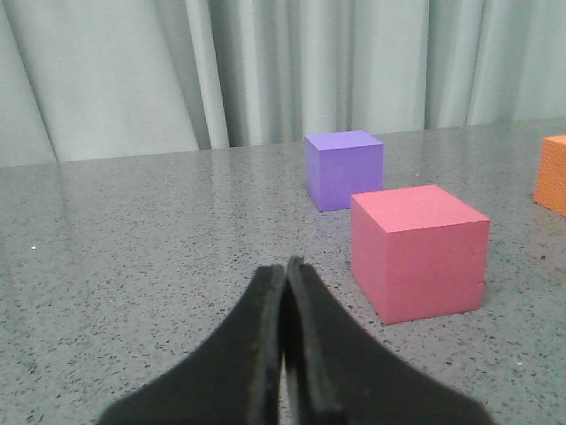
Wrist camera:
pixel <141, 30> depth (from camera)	56.6 centimetres.
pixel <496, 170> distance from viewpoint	48.4 centimetres.
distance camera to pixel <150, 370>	22.5 centimetres.
